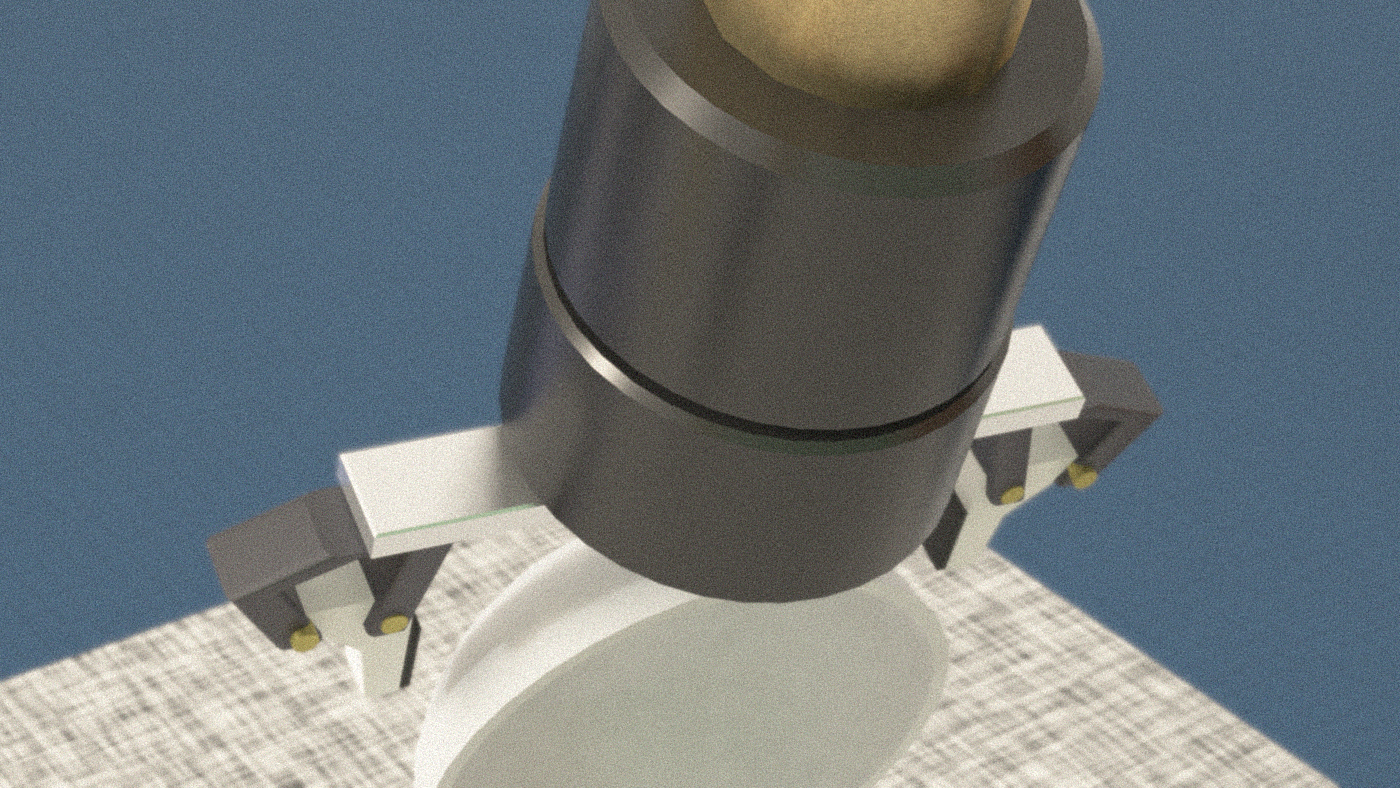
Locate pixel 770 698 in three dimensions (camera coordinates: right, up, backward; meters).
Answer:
(0.014, -0.058, -0.578)

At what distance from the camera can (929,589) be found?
2.719 ft

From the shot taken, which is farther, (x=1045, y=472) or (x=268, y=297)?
(x=268, y=297)

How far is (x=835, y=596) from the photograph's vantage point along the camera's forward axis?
1.834ft

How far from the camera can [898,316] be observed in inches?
16.74

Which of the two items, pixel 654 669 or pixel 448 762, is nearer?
pixel 448 762

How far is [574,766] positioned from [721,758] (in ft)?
0.10

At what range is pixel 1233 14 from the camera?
3204mm

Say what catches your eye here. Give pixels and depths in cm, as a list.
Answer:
- bowl [680, 685]: 57.8 cm

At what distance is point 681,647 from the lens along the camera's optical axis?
572 millimetres

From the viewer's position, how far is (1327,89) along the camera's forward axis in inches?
119.13

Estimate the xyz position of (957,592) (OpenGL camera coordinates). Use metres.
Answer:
(0.071, -0.055, -0.827)

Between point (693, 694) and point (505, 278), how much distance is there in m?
2.10

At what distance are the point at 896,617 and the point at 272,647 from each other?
0.30 m

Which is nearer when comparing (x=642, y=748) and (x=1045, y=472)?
(x=1045, y=472)

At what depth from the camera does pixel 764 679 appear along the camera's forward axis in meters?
0.58

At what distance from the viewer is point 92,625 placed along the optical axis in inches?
85.83

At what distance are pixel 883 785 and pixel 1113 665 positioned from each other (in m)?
0.08
